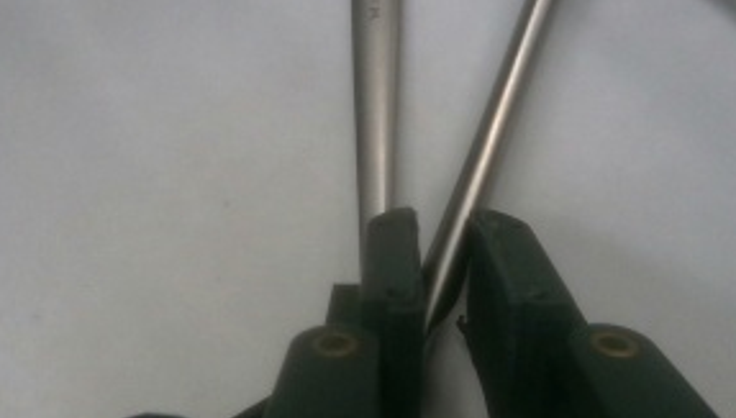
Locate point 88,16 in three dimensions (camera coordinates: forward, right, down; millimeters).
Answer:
(159, -78, -54)

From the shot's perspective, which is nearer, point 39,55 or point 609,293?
point 609,293

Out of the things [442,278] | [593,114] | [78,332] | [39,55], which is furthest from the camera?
[39,55]

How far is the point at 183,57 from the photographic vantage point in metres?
0.148

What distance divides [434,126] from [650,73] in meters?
0.047

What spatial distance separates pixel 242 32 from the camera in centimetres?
14.5

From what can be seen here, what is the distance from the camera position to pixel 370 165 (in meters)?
0.120

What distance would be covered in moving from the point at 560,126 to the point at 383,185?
1.59 inches

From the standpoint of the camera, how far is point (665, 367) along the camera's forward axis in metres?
0.061

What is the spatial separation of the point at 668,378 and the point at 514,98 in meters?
0.074

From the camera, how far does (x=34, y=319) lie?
142mm

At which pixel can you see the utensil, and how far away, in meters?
[506, 75], 0.122 meters

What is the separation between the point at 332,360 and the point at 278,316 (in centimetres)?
6.3

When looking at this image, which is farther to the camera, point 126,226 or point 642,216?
point 126,226

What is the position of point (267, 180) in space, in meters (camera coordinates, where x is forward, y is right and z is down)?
(0.134, -0.023, -0.007)

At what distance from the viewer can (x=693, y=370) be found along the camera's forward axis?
0.335 feet

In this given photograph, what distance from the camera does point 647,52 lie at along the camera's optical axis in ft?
0.384

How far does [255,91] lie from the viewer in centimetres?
14.0
